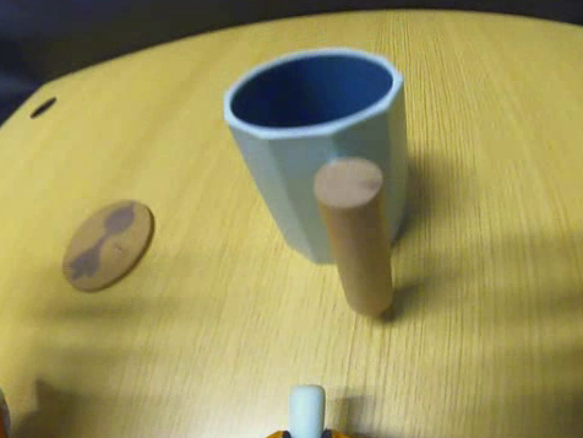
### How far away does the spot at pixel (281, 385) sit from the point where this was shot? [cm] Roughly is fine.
16cm

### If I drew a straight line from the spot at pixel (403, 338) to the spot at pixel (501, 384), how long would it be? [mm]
52mm

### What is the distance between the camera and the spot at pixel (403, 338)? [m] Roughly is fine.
0.17m

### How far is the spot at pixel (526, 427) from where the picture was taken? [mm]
120mm

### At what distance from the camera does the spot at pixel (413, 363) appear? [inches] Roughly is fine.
6in

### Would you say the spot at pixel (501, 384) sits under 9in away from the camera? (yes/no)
yes

